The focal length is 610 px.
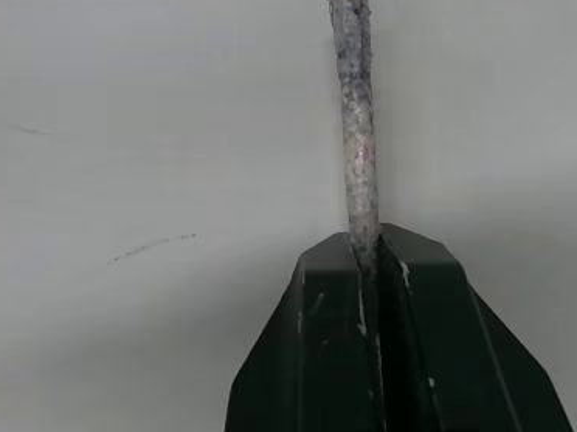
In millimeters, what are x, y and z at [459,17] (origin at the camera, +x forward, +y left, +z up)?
(104, -30, 35)

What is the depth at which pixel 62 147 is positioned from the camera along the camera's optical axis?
3.99 inches

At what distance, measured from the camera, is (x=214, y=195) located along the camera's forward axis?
0.327 ft

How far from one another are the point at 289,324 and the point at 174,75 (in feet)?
0.171

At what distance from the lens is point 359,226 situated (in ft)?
0.311

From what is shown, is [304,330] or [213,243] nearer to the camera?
[304,330]

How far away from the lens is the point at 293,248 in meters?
0.098

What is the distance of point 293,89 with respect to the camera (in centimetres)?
10.1

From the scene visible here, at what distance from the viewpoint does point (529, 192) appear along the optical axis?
0.100 metres

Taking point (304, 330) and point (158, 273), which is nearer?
point (304, 330)

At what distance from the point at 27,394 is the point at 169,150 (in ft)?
0.145

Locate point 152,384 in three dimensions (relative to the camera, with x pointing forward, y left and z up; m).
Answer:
(0.095, 0.021, -0.026)

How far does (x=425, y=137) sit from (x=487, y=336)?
0.140ft

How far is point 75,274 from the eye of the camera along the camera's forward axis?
98 mm

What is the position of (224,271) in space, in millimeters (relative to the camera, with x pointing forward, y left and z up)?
(98, 10, -9)

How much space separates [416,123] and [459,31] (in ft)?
0.061

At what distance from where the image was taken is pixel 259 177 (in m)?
0.100

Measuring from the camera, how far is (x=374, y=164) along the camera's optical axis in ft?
0.313

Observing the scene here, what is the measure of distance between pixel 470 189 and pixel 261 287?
0.125 feet

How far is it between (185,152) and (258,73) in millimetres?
18
